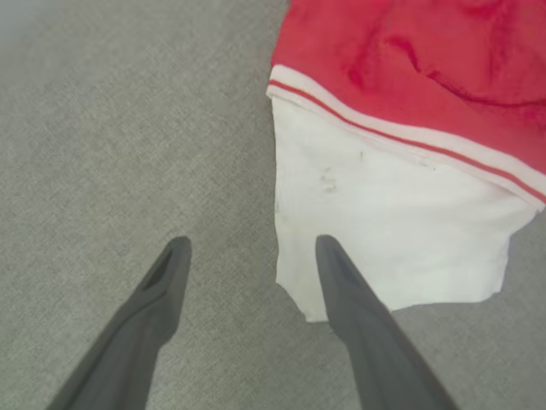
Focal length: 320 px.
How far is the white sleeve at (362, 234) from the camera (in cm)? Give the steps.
Actual span ~ 13.2 cm
Edges: (274, 200), (500, 289)
Span in the image = sqrt((500 - 274)**2 + (289 - 200)**2) = 243 px
Distance from the camera = focal length * actual span / span in the image = 320 * 13.2 / 243 = 17.4 cm
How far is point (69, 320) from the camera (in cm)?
18.3
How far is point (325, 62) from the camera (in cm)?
17.3
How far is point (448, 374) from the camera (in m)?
0.17
